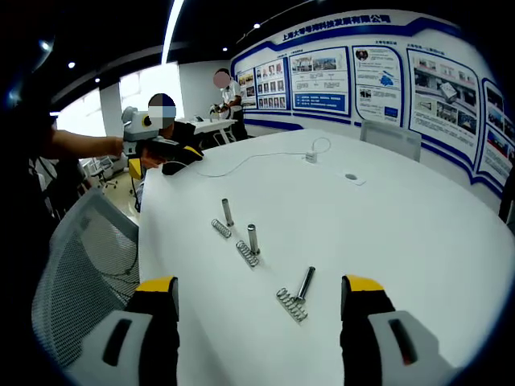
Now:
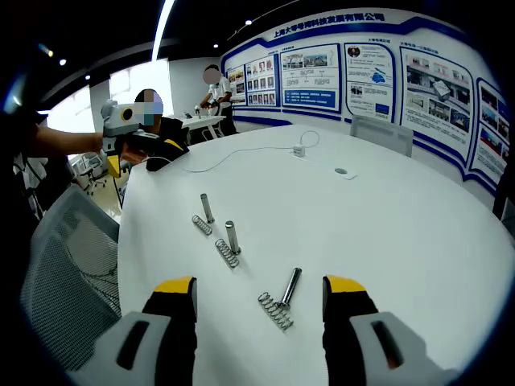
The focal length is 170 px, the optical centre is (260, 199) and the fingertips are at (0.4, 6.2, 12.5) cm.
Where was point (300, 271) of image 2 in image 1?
[314, 269]
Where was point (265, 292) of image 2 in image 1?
[283, 288]
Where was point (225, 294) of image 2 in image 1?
[246, 290]
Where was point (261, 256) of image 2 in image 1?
[280, 256]
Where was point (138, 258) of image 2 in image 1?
[157, 260]
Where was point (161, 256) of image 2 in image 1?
[182, 257]
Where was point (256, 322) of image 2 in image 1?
[274, 315]
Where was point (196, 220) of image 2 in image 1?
[216, 224]
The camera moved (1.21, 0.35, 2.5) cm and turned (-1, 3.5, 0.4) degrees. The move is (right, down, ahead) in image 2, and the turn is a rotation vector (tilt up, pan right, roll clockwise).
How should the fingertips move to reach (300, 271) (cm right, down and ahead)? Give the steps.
Same point in image 1: (314, 269)
Lens distortion: small
With the camera's turn undone = (314, 269) rotated by (1, -3.5, -0.4) degrees = (303, 264)
Parallax in y = 264 - 271 = -7 px, too small to triangulate
Depth by eye ≈ 20.5 cm
Right of the camera ≈ 5.3 cm
Down from the camera ≈ 9.5 cm
From the fingertips = (right, down, depth) - fingertips = (5.3, 9.5, 20.5) - (0.4, 6.2, 12.5) = (4.9, 3.3, 8.0) cm
Is that point where the fingertips would close? no
